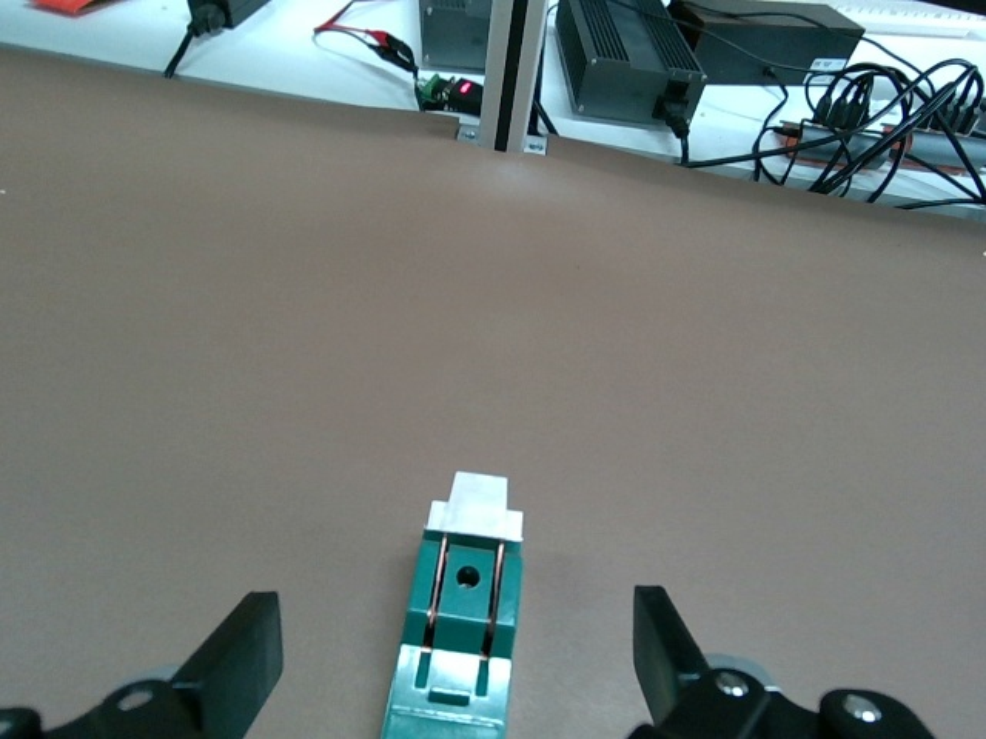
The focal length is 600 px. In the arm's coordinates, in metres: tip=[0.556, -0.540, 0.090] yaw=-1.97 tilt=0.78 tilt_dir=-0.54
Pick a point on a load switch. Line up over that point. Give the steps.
Load switch: pixel (459, 618)
Where the gripper would land: (446, 663)
Gap right in the picture ~ 0.003 m
Gap up in the picture ~ 0.012 m
Picture right, in the arm's axes = (cos(yaw), sin(yaw)) = (cos(-1.97), sin(-1.97)) = (-0.389, -0.921)
Picture up, in the arm's axes = (-sin(yaw), cos(yaw)) = (0.921, -0.389)
Move = gap right * picture right + gap up * picture up = 0.003 * (-0.389, -0.921) + 0.012 * (0.921, -0.389) = (0.010, -0.007) m
Target = tip + move = (0.556, -0.540) + (0.010, -0.007) = (0.566, -0.547) m
Length of the move = sqrt(0.010**2 + (-0.007)**2) = 0.012 m
Lined up to begin with (within 0.02 m)? 0.012 < 0.02, so yes
